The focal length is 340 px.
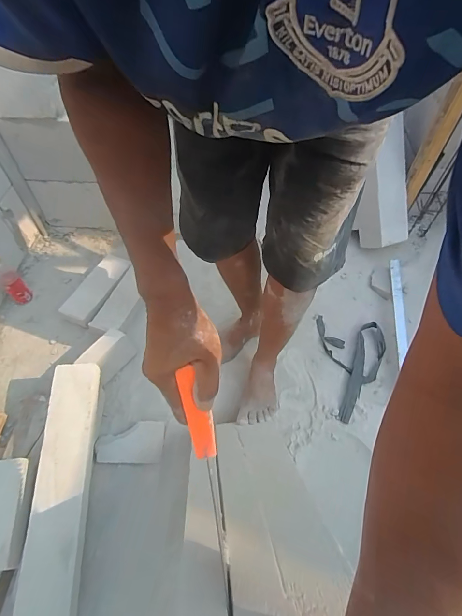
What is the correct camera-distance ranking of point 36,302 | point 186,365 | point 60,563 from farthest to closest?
1. point 36,302
2. point 60,563
3. point 186,365

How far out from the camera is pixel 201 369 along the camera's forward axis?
12.74 inches

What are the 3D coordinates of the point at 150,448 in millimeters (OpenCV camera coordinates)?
(-211, 367, 892)

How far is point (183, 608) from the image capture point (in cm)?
70.8

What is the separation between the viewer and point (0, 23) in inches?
9.42

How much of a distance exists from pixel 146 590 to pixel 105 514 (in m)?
0.186

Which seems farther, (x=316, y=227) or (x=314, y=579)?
(x=316, y=227)

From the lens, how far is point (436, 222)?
1322mm

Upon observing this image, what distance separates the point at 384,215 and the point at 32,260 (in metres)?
1.307

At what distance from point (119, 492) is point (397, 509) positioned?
81.6 cm

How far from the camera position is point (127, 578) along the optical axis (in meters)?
0.743

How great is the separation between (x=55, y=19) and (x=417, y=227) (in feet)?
4.812

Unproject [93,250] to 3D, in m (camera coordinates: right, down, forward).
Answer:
(-0.538, -0.225, 1.330)

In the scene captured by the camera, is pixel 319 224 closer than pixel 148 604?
Yes

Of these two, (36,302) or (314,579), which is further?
(36,302)

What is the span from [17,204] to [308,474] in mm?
1275

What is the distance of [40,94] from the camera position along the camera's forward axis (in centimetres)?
94.7

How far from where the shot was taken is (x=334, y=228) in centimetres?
60.9

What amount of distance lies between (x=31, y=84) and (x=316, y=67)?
105.9 centimetres

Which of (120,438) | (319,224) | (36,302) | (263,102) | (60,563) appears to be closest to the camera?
(263,102)

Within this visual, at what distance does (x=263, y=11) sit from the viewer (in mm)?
166

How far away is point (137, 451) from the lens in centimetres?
88.8

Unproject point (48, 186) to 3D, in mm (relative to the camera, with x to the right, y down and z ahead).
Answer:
(-677, -449, 1267)
